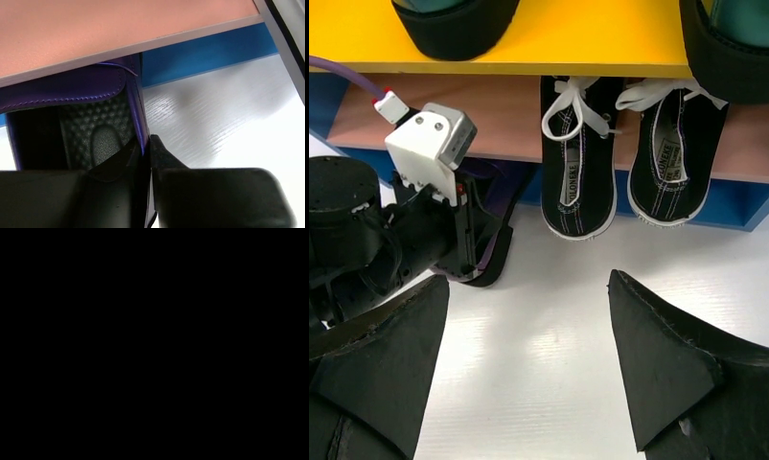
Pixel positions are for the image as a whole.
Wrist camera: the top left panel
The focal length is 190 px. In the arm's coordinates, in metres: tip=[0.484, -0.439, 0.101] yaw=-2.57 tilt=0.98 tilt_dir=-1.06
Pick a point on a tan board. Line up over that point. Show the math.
Tan board: at (119, 23)
Where the gripper would land: (144, 135)
Gap right in the picture ≈ -0.014 m
Gap up in the picture ≈ 0.052 m
Picture right, in the arm's axes = (cos(yaw), sin(yaw)) = (cos(-2.57), sin(-2.57)) = (-0.841, -0.541)
Picture up, in the arm's axes = (-sin(yaw), cos(yaw)) = (0.541, -0.841)
Move = gap right × picture right + gap up × picture up = -0.014 × (-0.841, -0.541) + 0.052 × (0.541, -0.841) = (0.040, -0.036) m
Goal = tip + move = (0.484, -0.439) + (0.040, -0.036) = (0.524, -0.475) m
Distance to move = √(0.040² + (-0.036)²) = 0.054 m
Lined up before moving (within 0.02 m)? 0.054 ≥ 0.02, so no
